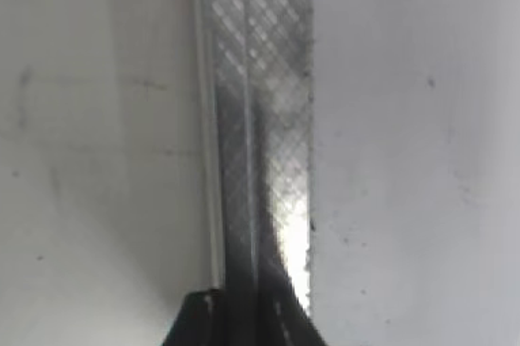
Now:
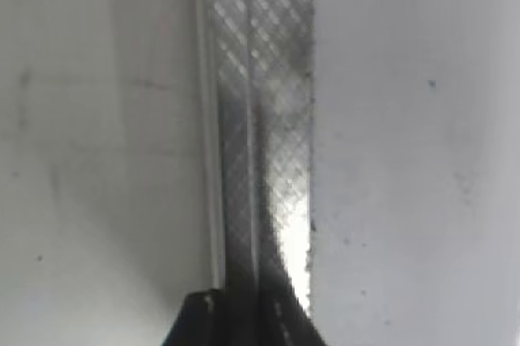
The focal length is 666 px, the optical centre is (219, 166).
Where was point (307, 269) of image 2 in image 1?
[307, 268]
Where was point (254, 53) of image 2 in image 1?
[252, 52]
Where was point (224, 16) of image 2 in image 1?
[222, 16]
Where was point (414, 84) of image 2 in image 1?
[413, 83]
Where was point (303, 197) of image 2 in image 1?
[302, 196]
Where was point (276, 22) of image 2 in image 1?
[274, 21]
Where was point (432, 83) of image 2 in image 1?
[431, 82]
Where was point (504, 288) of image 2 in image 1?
[506, 288]
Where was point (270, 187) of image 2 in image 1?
[269, 187]
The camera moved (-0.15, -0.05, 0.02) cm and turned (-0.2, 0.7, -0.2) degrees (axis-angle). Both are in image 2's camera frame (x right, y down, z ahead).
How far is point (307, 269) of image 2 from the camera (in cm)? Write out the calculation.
In image 1: (307, 268)
Lens distortion: small
Without the rotation = (307, 268) rotated by (0.2, -0.7, 0.2) degrees = (298, 266)
Parallax in x = 298 - 307 = -9 px, too small to triangulate
Depth by eye ≈ 11.5 cm
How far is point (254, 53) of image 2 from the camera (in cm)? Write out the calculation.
In image 1: (252, 52)
Lens distortion: small
Without the rotation = (252, 52) rotated by (0.2, -0.7, 0.2) degrees = (244, 50)
Parallax in x = 244 - 254 = -10 px
Pixels from centre = 244 - 219 = 25 px
Depth = (focal length * move right - pixels from centre * move ahead) / parallax = (666 * (-0.15) - 25 * 0.02) / (-10) = (-99.9 - 0.5) / (-10) = -100.4 / (-10) = 10.0 cm
